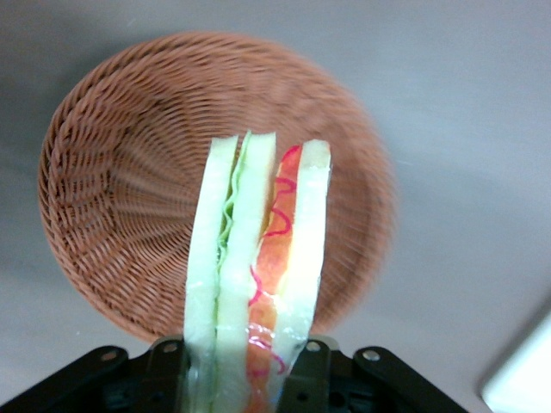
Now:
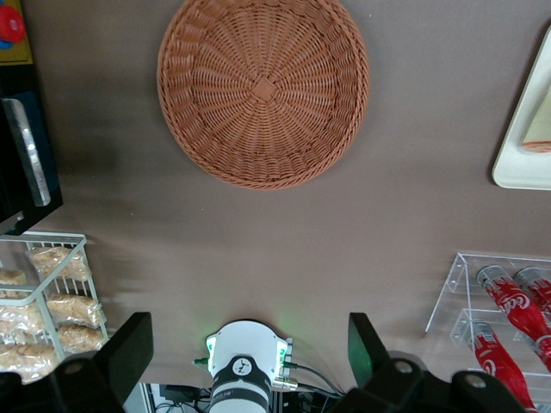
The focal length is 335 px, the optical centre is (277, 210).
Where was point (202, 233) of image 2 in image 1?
[66, 364]
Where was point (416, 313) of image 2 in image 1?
out of view
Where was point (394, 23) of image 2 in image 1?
[432, 183]
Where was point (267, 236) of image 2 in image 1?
hidden
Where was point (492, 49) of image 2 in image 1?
[535, 253]
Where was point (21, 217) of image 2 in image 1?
out of view
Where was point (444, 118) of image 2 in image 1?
[451, 313]
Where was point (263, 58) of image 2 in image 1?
hidden
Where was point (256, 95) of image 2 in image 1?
hidden
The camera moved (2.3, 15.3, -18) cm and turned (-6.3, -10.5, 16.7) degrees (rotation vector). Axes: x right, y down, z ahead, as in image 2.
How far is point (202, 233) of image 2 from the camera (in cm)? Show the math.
In image 1: (66, 364)
Lens distortion: small
Without the rotation = (66, 364) rotated by (6.3, 10.5, -16.7) degrees = (190, 350)
Disparity in y = 350 - 233 = 117 px
Pixels from centre = 350 - 210 = 140 px
Depth = (focal length × move down - pixels from centre × move ahead) / disparity = (335 × 15.3 - 140 × (-18)) / 117 = (5125.5 - (-2520)) / 117 = 7645.5 / 117 = 65.3 cm
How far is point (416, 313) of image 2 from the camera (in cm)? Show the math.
In image 1: out of view, so can't triangulate
Depth by eye ≈ 72.9 cm
